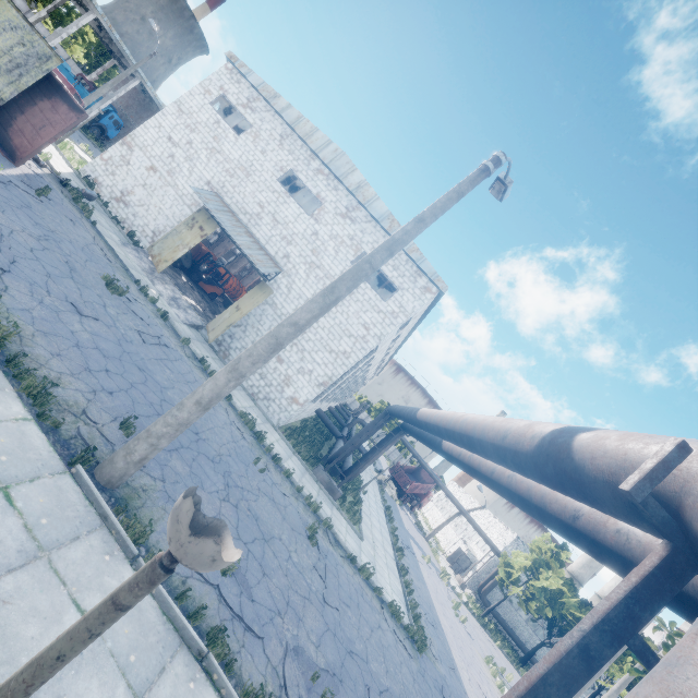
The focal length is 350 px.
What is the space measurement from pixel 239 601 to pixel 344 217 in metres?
17.5

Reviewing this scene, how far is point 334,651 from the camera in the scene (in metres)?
7.91

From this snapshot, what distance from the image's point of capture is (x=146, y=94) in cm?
4241

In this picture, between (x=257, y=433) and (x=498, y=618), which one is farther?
(x=498, y=618)

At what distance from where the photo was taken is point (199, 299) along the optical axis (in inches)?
860

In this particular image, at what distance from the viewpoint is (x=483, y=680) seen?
17.3 meters

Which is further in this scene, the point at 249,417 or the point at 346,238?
the point at 346,238

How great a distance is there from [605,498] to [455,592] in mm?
34462

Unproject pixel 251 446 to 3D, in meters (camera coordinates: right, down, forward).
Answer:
(-3.55, 3.55, 12.69)

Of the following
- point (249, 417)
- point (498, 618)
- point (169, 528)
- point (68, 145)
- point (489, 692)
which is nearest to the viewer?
point (169, 528)

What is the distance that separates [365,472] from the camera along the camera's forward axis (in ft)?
116

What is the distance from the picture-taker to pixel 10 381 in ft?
18.2

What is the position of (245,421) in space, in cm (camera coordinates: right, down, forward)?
(-406, 286, 1376)

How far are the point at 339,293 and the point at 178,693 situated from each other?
5858 millimetres

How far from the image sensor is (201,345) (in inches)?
653

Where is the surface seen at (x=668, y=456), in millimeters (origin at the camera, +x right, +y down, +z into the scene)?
(1558, 525, 1704)

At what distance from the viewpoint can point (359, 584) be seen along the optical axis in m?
12.2

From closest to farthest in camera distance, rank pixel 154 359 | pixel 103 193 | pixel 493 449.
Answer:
pixel 493 449, pixel 154 359, pixel 103 193

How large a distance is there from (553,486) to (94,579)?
5.48m

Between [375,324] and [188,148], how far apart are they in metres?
14.8

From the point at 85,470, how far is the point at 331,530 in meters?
10.0

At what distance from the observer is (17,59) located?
2283mm

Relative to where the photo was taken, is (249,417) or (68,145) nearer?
(249,417)
